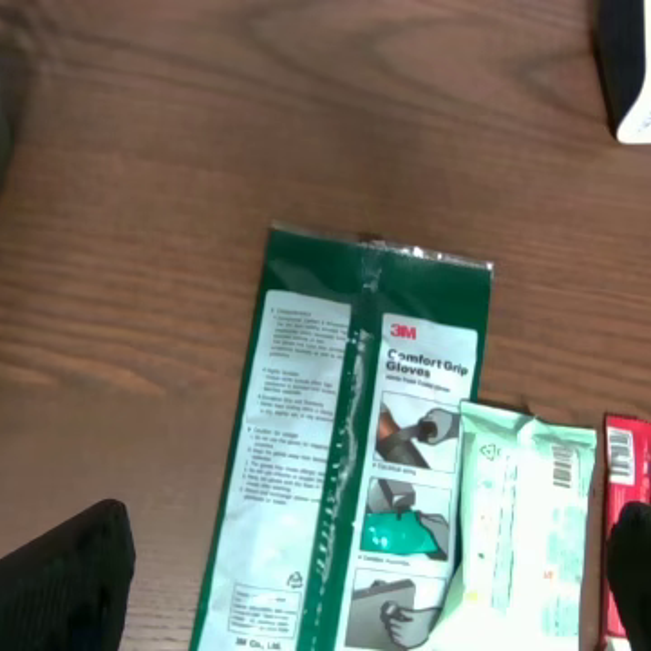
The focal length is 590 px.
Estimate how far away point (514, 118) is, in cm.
40.4
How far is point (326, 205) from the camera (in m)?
0.371
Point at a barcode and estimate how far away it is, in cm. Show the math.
Location: (621, 442)
Edge pixels: (621, 429), (621, 483)
Apparent size = 483 - 429 = 54 px
True size ≈ 3.2 cm
Depth = focal length × true size / apparent size = 590 × 3.2 / 54 = 35.0 cm
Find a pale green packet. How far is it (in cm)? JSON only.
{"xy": [528, 458], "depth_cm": 32.9}
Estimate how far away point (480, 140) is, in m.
0.396
